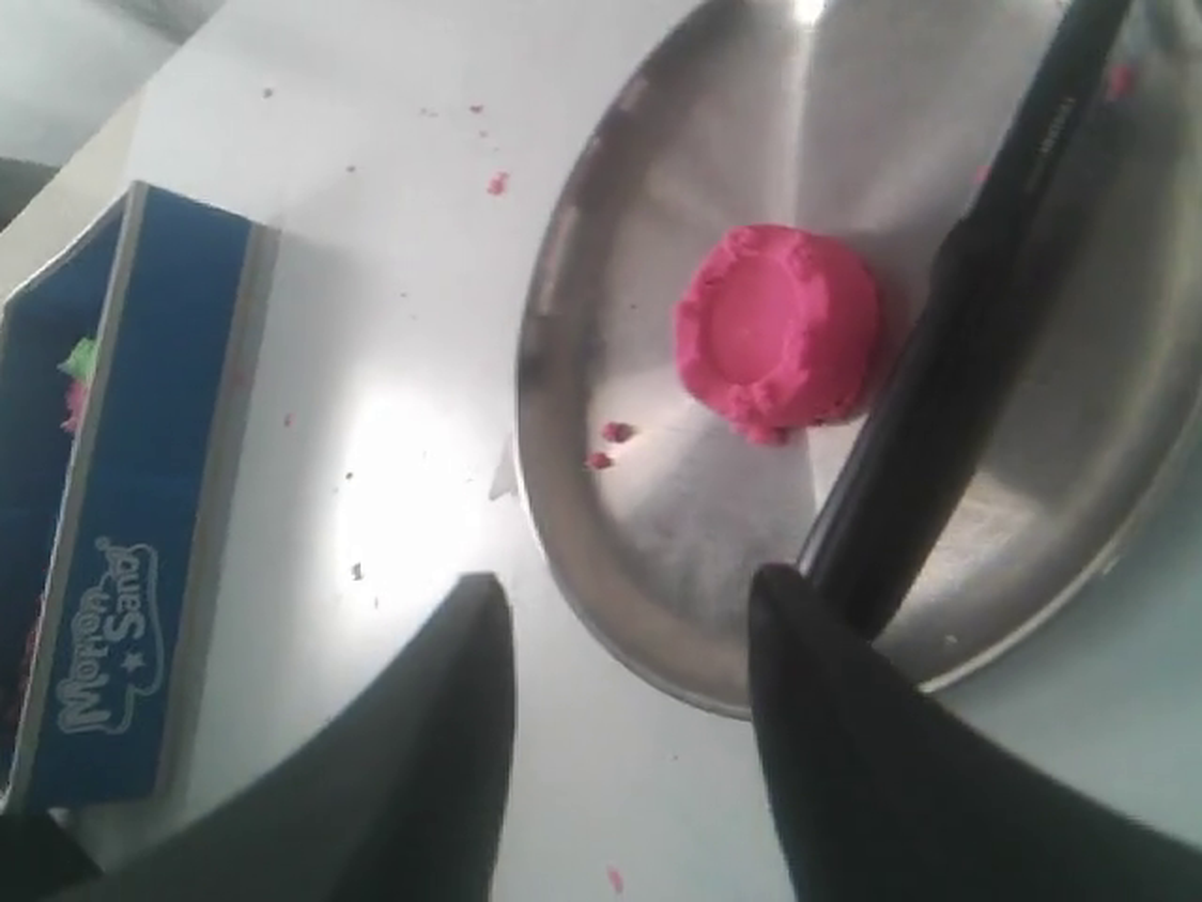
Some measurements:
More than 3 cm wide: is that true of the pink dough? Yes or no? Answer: Yes.
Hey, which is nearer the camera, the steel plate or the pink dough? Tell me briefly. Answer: Should be the pink dough.
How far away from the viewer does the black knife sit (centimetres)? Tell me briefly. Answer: 24.8 cm from the camera.
